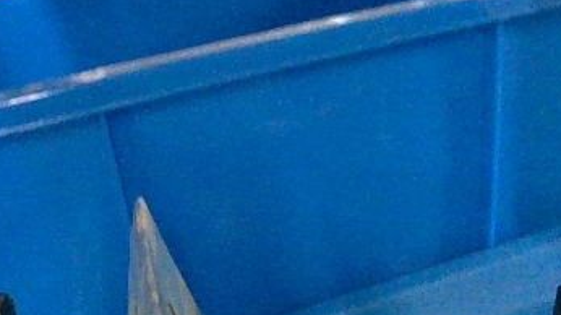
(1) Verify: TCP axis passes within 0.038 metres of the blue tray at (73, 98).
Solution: Nope
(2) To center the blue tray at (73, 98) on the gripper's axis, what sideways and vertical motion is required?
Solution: 0.073 metres left; 0.044 metres down
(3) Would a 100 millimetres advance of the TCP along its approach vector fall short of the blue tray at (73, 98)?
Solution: Yep
